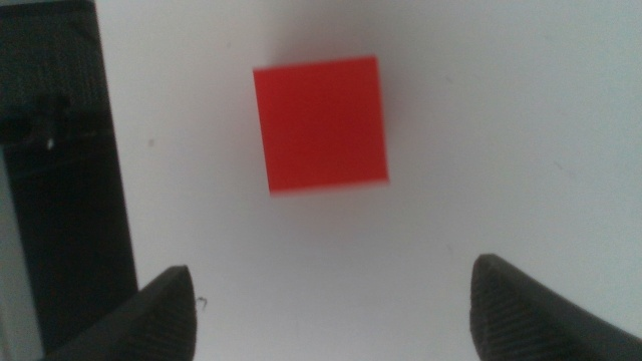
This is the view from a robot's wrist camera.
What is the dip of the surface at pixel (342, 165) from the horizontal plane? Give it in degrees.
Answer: 3 deg
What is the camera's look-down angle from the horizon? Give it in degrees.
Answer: 82 deg
